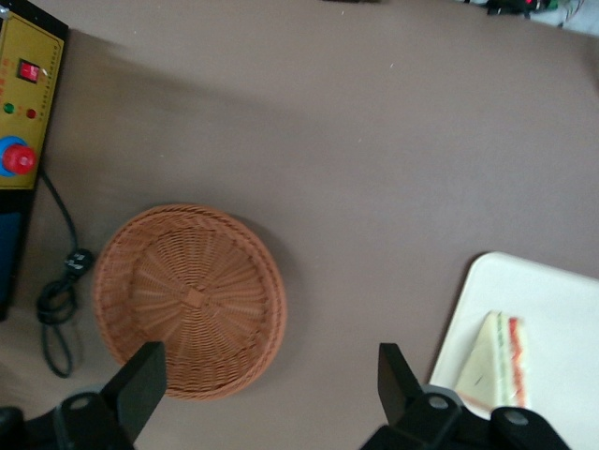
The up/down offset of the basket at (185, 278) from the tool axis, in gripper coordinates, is 88 millimeters down.
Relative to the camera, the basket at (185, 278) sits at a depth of 560 millimeters.
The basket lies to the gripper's left.
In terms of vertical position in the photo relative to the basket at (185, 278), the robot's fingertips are further down.
